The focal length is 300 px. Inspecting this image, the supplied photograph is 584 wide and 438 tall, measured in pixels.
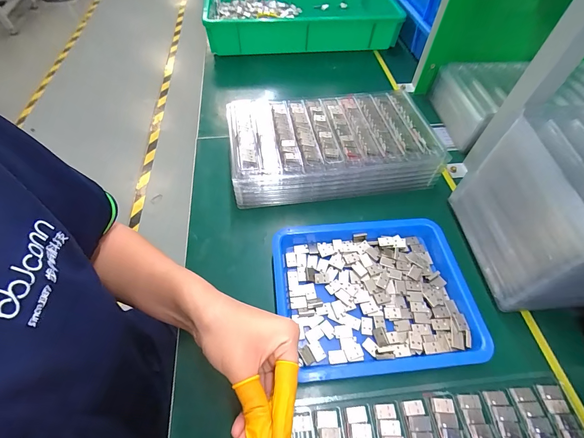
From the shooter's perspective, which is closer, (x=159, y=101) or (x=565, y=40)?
(x=565, y=40)

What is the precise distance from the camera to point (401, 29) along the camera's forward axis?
68.3cm

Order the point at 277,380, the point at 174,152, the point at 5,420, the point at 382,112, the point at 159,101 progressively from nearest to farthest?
the point at 5,420 → the point at 277,380 → the point at 382,112 → the point at 159,101 → the point at 174,152

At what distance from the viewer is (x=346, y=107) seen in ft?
1.545

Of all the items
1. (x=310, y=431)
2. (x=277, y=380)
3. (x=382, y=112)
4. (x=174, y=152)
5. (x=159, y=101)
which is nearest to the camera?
(x=277, y=380)

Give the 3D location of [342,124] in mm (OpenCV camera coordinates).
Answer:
(76, -142, 447)

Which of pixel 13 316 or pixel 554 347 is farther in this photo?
pixel 554 347

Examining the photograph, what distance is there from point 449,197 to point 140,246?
0.414 meters

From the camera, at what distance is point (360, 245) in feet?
1.255

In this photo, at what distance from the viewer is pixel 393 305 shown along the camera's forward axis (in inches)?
13.37

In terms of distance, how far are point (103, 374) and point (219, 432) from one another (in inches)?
4.70

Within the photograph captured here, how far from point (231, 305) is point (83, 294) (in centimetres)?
11.1

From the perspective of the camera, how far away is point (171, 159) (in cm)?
267.3

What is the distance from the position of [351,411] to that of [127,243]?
28.7 centimetres

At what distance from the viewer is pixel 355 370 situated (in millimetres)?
289

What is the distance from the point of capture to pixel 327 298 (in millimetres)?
345

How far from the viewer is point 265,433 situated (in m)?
0.200

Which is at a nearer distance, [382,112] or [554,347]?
[554,347]

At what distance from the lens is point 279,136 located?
429mm

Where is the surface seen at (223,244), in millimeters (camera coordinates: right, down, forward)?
(-90, 34, 391)

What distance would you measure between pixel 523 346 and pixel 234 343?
319 mm

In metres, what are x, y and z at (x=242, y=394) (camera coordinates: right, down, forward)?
(-0.035, 0.126, 0.214)

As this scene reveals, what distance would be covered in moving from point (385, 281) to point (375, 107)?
0.271 m
